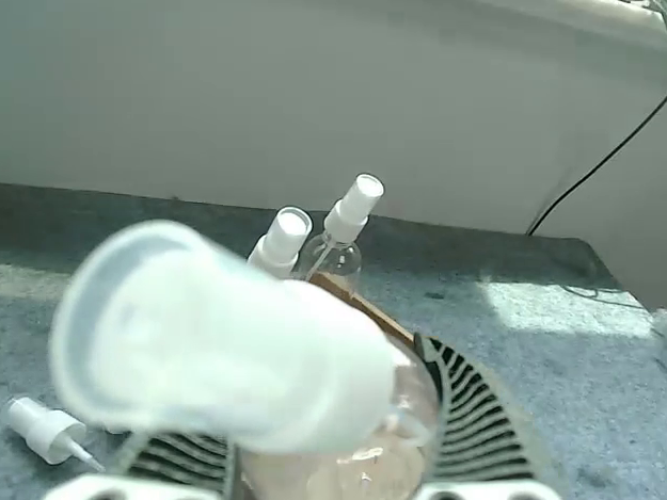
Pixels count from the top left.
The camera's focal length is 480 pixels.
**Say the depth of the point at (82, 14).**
The range from the camera to the point at (82, 14) is 38.9 cm.

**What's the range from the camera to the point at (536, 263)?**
The z-distance from the camera to the point at (536, 263) is 53.6 cm.

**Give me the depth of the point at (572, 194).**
Relative to the camera, the point at (572, 194) sits at a depth of 55.9 cm.

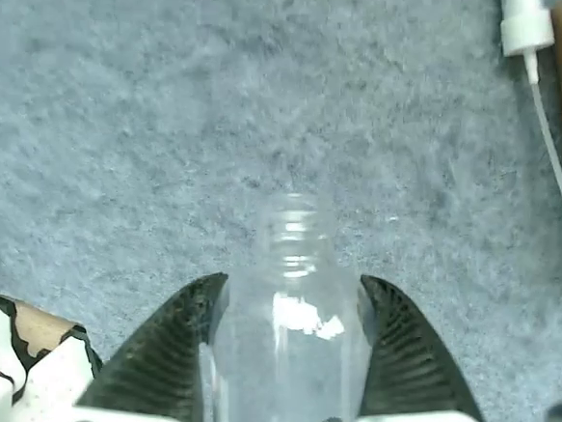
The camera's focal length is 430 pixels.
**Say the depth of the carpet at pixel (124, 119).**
The range from the camera to the carpet at pixel (124, 119) is 24.9 cm.

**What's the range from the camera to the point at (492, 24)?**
The z-distance from the camera to the point at (492, 24) is 22.0 cm.

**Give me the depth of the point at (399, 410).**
Relative to the camera, the point at (399, 410) sits at a depth of 7.9 cm.

